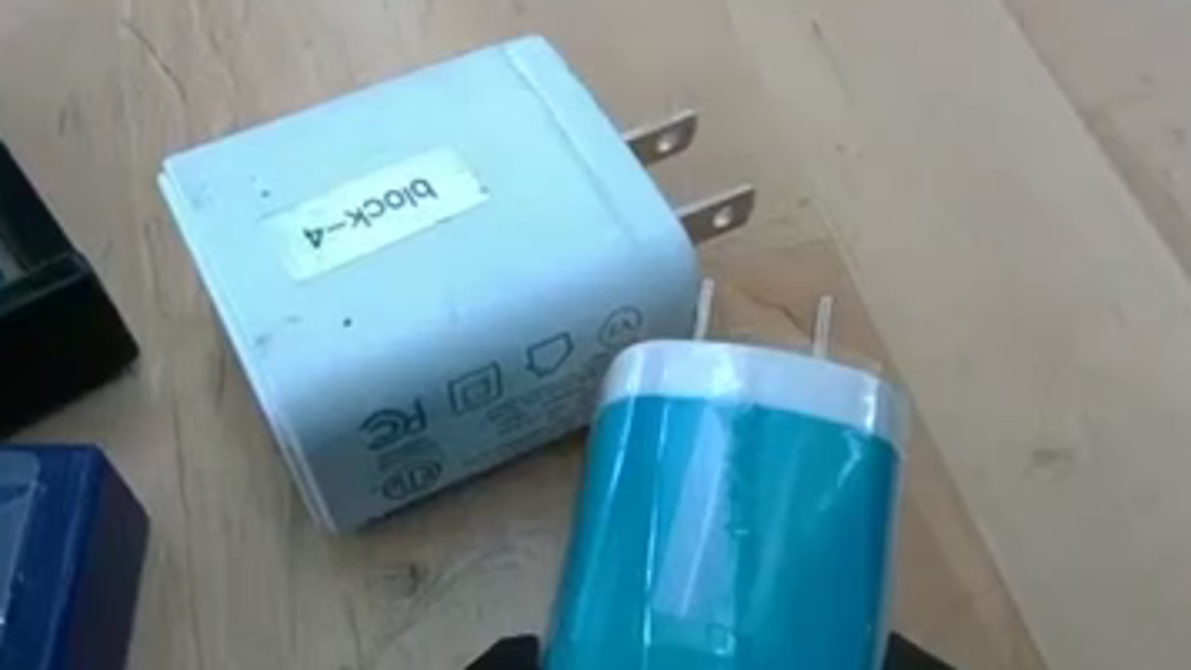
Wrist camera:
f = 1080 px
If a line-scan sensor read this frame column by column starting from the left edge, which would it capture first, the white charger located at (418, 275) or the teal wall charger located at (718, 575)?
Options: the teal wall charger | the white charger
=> the white charger
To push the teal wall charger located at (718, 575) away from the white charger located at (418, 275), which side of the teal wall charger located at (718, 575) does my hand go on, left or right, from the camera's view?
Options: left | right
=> left
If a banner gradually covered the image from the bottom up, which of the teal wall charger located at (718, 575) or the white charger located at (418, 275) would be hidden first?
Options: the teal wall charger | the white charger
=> the teal wall charger
